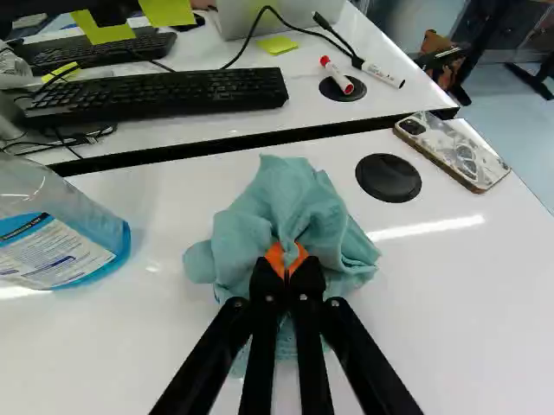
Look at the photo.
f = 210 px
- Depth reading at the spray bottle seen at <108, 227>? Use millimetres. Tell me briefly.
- Close to 207 mm.
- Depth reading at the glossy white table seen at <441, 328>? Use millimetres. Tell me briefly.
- Close to 197 mm.
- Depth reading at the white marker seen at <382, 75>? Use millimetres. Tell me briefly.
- Close to 398 mm.
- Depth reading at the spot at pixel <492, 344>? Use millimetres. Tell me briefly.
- Close to 190 mm.
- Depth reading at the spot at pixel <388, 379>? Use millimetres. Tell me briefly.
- Close to 84 mm.
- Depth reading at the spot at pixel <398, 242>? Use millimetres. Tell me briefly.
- Close to 243 mm.
